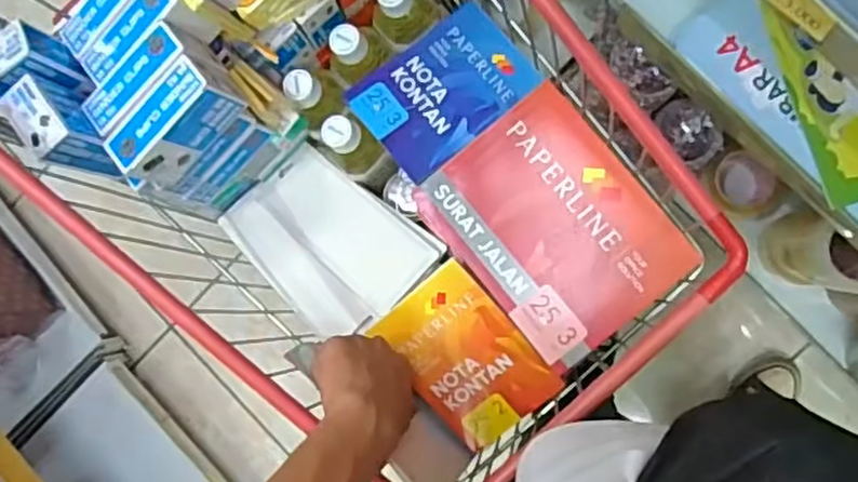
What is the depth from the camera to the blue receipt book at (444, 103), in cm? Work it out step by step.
Edge pixels: (380, 141), (506, 36)
Real size parallel to the image plane ≈ 15.2 cm
Size in the image = √((506 − 380)² + (141 − 36)²) = 164 px
Focal length ≈ 730 px
Depth = focal length × real size ÷ size in the image = 730 × 15.2 ÷ 164 = 67.7 cm
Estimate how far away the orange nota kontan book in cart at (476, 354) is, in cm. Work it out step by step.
Edge pixels: (408, 293), (519, 418)
Real size parallel to the image plane ≈ 15.1 cm
Size in the image = √((519 − 408)² + (418 − 293)²) = 167 px
Depth = focal length × real size ÷ size in the image = 730 × 15.1 ÷ 167 = 66.0 cm
